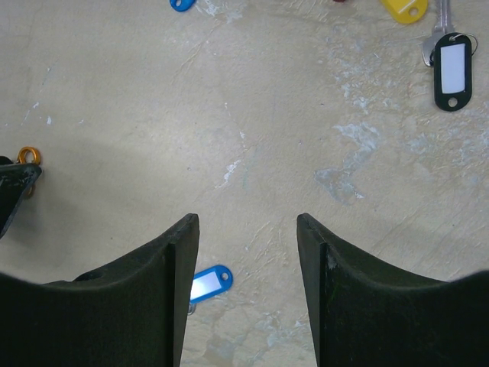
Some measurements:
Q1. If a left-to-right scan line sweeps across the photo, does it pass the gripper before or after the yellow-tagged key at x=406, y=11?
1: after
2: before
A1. 2

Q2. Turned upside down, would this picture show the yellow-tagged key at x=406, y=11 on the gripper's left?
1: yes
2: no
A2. 1

